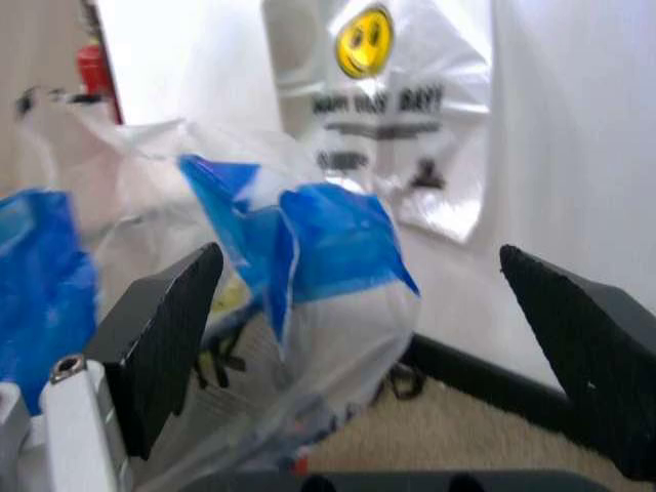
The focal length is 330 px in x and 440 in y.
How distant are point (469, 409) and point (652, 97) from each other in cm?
33.0

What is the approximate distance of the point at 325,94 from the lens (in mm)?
494

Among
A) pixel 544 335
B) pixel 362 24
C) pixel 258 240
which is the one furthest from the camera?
pixel 362 24

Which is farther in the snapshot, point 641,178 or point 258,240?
point 641,178

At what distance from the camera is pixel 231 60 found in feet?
1.974

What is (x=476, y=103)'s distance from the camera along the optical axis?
330 mm

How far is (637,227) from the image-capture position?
0.325 meters

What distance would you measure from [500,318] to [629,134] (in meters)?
0.199

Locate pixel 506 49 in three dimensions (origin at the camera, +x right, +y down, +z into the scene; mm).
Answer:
(194, -157, 349)

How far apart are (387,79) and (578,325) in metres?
0.345

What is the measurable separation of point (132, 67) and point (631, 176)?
0.961 metres

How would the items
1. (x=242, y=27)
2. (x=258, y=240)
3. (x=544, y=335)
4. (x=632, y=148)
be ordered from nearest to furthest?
(x=544, y=335) < (x=258, y=240) < (x=632, y=148) < (x=242, y=27)

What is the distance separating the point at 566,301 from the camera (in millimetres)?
93

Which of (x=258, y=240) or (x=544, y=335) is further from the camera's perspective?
(x=258, y=240)

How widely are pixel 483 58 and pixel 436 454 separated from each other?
350mm

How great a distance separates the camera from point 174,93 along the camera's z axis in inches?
28.98

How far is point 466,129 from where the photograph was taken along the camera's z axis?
0.344m

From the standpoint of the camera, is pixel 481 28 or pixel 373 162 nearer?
pixel 481 28

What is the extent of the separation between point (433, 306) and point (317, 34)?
1.108 feet

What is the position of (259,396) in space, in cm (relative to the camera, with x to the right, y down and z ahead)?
(-3.7, 6.5, 19.3)

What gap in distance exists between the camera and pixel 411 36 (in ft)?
1.172

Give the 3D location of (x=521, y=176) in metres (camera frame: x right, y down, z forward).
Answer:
(0.223, -0.060, 0.372)

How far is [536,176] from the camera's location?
0.364 m
